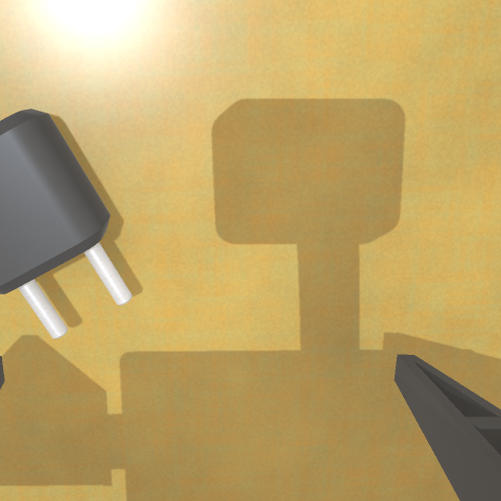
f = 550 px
[request] Quick one: gripper-relative move to the plug, all three components?
[A] 39 mm to the right / 39 mm up / 1 mm back
[B] 39 mm to the right / 39 mm down / 1 mm back
[C] 39 mm to the left / 39 mm down / 1 mm back
[D] 39 mm to the left / 39 mm up / 1 mm back
[reply] D
[request] Lateral offset, tool tip to point 381,471?
[A] 55 mm to the left
[B] 55 mm to the right
[reply] B
[request] Give the horizontal offset in the image from the fingertips to point 350,317.
[A] 41 mm to the left
[B] 41 mm to the right
[reply] B
